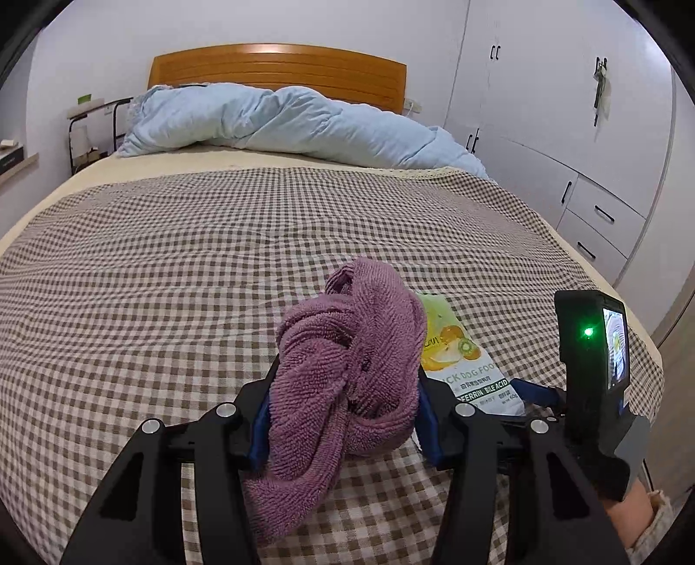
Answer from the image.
the blue duvet at (282,126) distance from viewpoint	668mm.
d(the blue duvet at (282,126), the purple towel at (348,370))	794mm.
depth offset the spot at (310,73) relative to the purple towel at (348,370)	1205mm.
foreground pick, the spot at (396,176) vs the spot at (170,234)	The spot at (170,234).
less depth (the spot at (372,292) vs the spot at (332,374))	The spot at (332,374).
nearest pick (the spot at (277,368), the spot at (172,411))	The spot at (277,368).
dist the spot at (372,292) to the spot at (396,176)	690mm.
straight-line distance the spot at (277,368) to the spot at (310,73)	1886mm.
